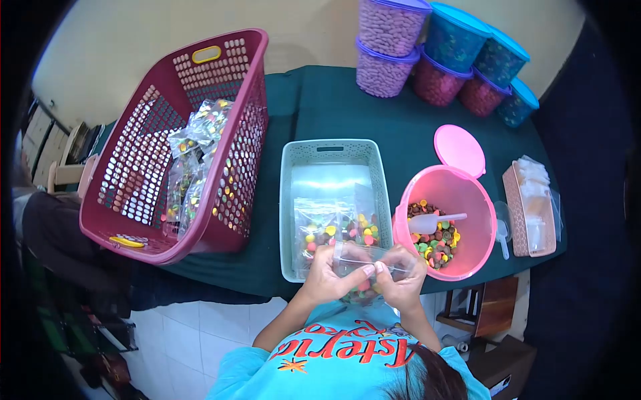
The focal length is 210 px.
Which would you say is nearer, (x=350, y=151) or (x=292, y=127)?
(x=350, y=151)

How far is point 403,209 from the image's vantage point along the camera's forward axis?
315 millimetres

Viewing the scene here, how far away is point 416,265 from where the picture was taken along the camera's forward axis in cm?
21.3

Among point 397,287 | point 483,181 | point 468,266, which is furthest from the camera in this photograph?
point 483,181

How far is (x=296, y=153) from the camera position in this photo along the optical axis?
508 mm

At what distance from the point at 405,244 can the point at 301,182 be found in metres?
0.31

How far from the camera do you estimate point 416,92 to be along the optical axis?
619mm

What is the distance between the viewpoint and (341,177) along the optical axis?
1.709ft

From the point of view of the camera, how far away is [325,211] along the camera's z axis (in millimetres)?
435

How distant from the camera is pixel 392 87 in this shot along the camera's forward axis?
586 mm

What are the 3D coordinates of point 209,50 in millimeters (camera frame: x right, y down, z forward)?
(-333, -408, 407)

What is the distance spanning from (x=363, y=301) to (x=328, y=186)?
29.3 centimetres

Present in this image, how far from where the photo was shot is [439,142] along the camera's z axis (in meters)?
0.56

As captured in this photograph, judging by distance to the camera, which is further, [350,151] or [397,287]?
[350,151]

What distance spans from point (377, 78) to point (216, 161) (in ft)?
1.80

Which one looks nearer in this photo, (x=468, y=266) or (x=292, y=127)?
(x=468, y=266)

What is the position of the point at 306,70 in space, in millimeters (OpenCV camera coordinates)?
(-74, -476, 689)

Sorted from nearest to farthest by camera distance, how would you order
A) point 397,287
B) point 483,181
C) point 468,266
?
1. point 397,287
2. point 468,266
3. point 483,181

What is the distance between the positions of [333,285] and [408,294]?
0.09 m

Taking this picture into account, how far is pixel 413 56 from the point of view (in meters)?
0.48

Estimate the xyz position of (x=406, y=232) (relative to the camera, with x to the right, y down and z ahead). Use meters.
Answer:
(0.128, 0.062, 0.303)

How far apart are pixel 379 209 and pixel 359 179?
97 millimetres

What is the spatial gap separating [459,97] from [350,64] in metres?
0.44
